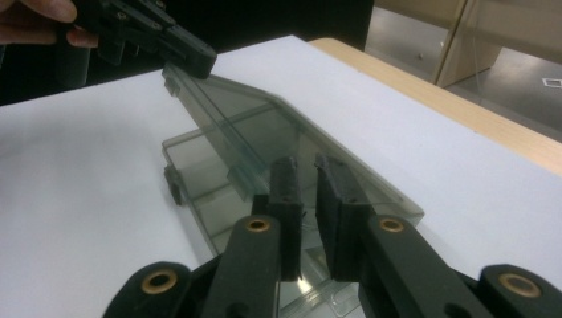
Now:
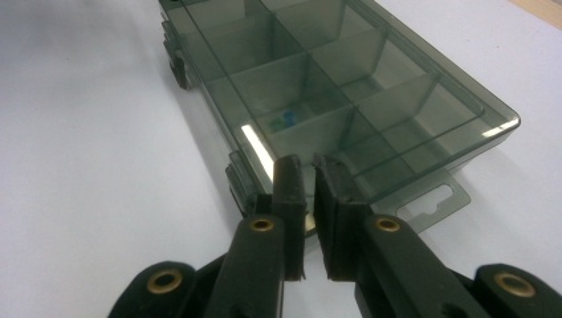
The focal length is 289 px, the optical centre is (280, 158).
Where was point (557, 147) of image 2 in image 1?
[475, 218]
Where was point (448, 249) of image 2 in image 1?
hidden
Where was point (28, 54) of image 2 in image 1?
[56, 188]
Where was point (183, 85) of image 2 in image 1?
[178, 202]
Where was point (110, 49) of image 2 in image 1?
[120, 176]
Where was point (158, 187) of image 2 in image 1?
hidden
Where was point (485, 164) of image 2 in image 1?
hidden
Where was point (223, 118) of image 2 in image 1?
[207, 232]
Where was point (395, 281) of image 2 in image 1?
on the gripper
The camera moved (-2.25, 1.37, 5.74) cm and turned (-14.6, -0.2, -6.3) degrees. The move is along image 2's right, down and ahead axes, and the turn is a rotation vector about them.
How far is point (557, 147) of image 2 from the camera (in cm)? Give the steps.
Same point in image 1: (475, 218)
Lens distortion: small
With the camera's turn undone = (475, 218) rotated by (14.6, 0.2, 6.3) degrees = (467, 164)
Disparity in x = 467 - 557 = -90 px
Pixels from centre = 467 - 280 = 187 px
Depth = (focal length × move right - pixels from centre × move ahead) / disparity = (289 × (-2.25) - 187 × 5.74) / (-90) = (-650.25 - 1073.38) / (-90) = -1723.63 / (-90) = 19.2 cm
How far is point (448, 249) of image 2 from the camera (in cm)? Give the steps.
Same point in image 1: hidden, so can't triangulate
Depth by eye ≈ 15.3 cm
